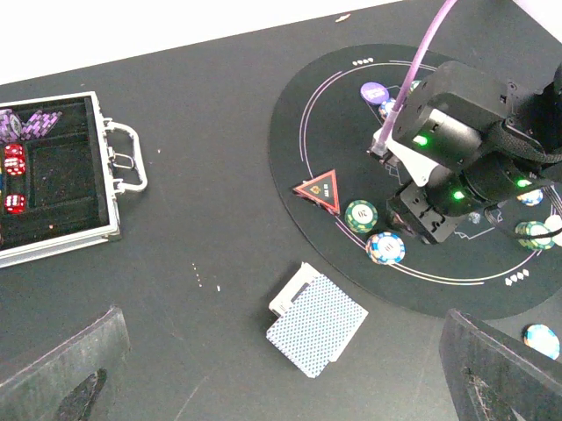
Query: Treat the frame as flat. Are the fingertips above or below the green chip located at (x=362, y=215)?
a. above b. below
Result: b.
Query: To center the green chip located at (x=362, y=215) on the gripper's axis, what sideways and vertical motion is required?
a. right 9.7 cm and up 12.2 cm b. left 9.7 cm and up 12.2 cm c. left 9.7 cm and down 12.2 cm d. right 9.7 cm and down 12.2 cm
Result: d.
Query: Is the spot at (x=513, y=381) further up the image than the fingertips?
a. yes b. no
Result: b.
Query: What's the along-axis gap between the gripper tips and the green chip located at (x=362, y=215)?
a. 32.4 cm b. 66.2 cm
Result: a.
